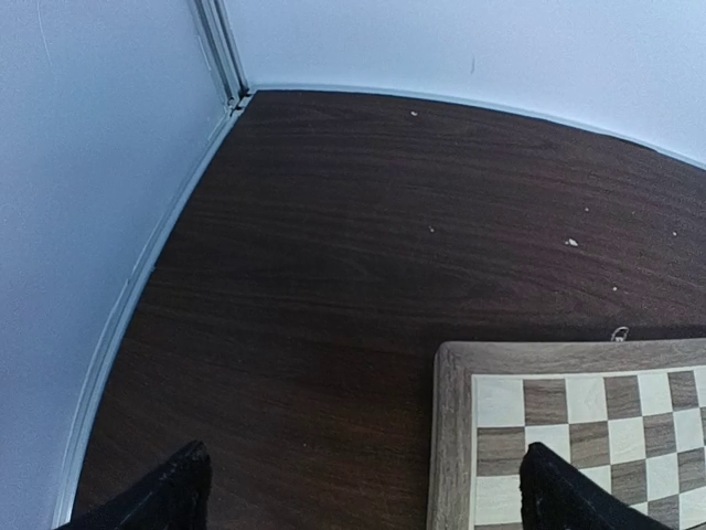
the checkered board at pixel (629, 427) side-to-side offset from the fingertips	17.5 centimeters right.
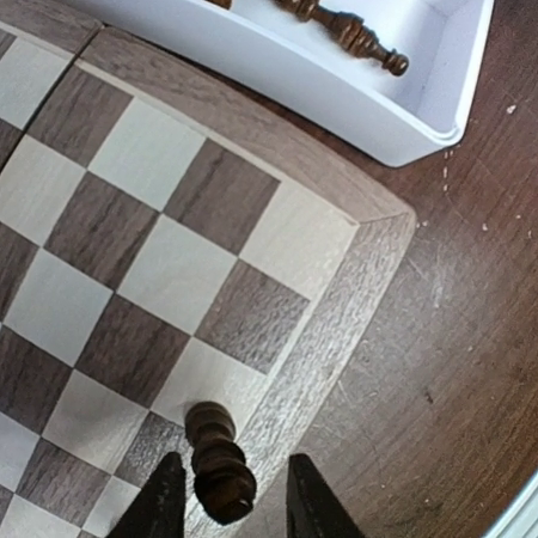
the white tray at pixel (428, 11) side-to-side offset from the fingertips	10.2 centimeters right.
